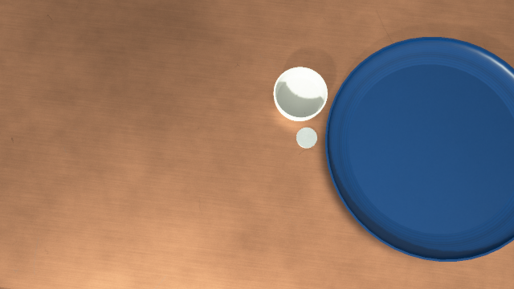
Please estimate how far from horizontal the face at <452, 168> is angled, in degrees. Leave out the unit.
0
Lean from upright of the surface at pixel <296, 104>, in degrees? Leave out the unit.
90
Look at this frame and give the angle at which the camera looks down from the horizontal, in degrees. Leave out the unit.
80
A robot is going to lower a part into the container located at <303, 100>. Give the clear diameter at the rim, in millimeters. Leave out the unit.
45
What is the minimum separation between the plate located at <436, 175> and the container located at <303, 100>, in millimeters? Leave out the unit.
6
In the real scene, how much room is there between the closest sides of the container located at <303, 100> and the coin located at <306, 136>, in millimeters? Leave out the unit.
6
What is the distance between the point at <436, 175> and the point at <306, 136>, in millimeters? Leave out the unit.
122
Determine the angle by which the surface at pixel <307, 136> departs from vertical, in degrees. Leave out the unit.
90
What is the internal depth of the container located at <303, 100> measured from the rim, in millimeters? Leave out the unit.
18
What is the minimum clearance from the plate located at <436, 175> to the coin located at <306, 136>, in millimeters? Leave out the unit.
11
